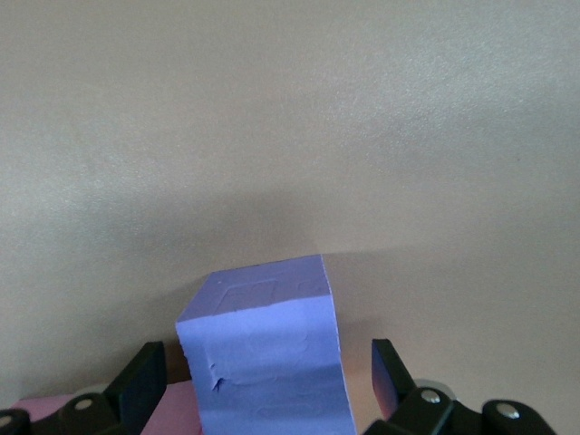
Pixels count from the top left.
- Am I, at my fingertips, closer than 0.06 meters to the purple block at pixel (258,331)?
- Yes.
